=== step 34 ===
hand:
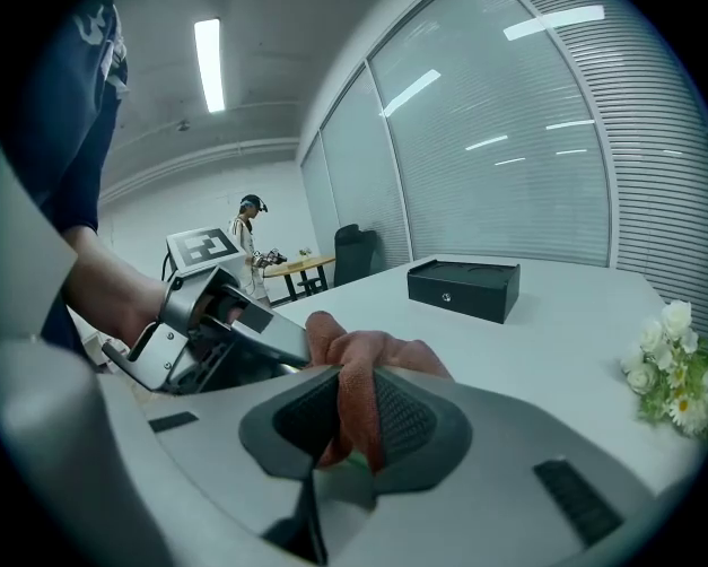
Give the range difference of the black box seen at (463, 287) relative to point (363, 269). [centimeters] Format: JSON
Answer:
{"estimate_cm": -121.8}
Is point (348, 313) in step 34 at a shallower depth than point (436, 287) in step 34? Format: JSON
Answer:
{"estimate": false}
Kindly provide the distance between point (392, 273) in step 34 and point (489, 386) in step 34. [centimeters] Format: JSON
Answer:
{"estimate_cm": 60.5}
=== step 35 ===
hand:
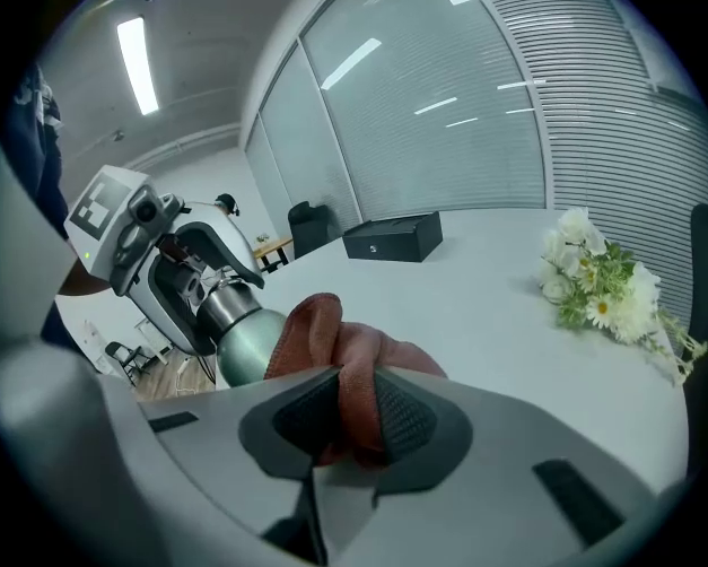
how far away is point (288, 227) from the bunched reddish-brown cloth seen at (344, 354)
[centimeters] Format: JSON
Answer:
{"estimate_cm": 248.8}
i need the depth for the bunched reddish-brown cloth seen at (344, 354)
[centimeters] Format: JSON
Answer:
{"estimate_cm": 11.3}
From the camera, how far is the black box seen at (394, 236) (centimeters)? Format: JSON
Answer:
{"estimate_cm": 36.4}
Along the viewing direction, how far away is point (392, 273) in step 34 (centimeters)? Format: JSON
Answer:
{"estimate_cm": 73.9}
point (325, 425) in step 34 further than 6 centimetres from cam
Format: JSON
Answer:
{"estimate": true}
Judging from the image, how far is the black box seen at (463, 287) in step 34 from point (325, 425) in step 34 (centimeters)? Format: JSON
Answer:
{"estimate_cm": 33.3}
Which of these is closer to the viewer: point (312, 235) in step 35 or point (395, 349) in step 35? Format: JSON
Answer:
{"estimate": "point (395, 349) in step 35"}
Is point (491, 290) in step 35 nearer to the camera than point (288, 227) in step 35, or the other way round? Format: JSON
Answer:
{"estimate": "point (491, 290) in step 35"}
